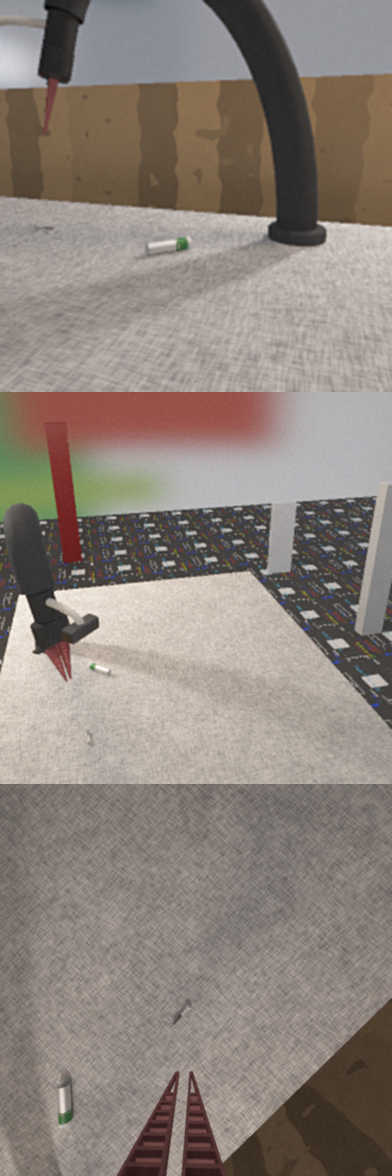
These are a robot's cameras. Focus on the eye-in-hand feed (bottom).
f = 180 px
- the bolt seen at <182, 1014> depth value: 0.29 m
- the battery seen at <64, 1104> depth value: 0.29 m
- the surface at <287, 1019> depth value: 0.29 m
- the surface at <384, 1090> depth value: 0.43 m
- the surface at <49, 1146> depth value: 0.31 m
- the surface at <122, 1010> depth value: 0.30 m
